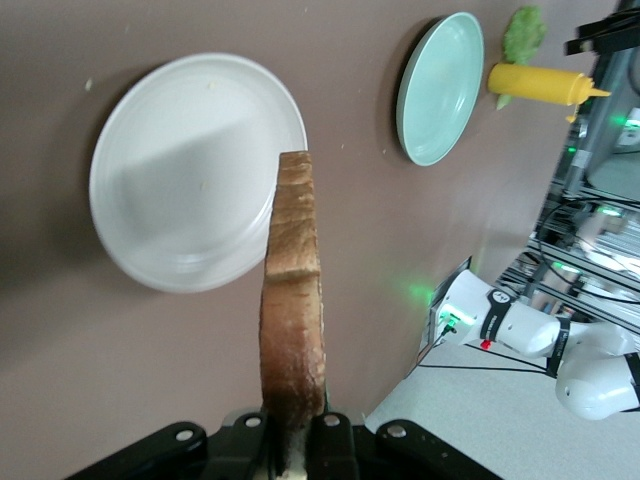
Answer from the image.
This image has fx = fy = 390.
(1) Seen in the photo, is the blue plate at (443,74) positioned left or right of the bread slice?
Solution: Right.
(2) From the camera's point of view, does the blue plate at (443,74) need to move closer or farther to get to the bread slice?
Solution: Closer.
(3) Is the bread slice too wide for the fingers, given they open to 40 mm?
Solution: No.
